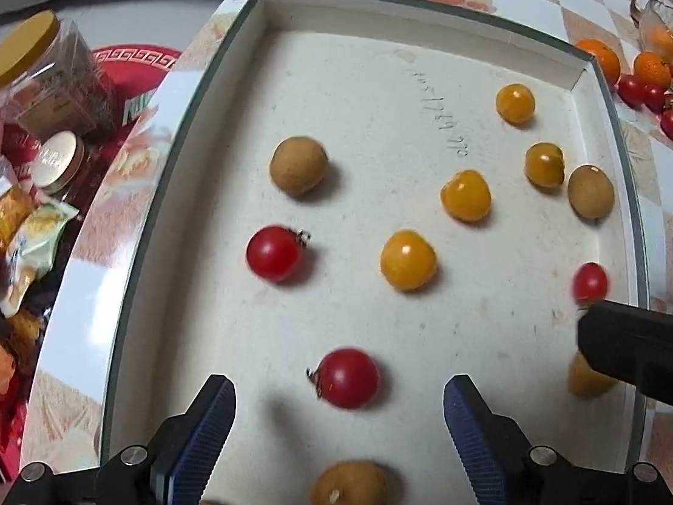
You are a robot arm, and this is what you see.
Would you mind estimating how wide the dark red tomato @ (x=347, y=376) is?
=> 2.2 centimeters
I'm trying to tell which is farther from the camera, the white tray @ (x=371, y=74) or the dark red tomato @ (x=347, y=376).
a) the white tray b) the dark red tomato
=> a) the white tray
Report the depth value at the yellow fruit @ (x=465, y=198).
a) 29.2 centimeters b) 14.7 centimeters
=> b) 14.7 centimeters
